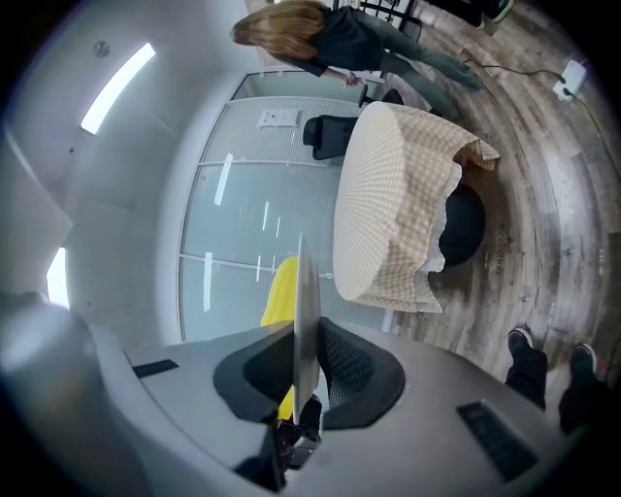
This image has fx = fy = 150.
distance camera to the point at column 301, row 151 (meters): 1.37
the point at column 305, row 227 z-depth (meters): 1.35
the point at column 223, row 219 camera distance (meters): 1.35
distance from the point at column 429, row 317 to the point at column 220, row 199 (meters): 2.18
the point at column 429, row 317 depth estimate (meters): 0.88
the point at column 247, row 245 range from camera (meters): 1.34
depth to the point at column 262, row 119 (meters): 1.37
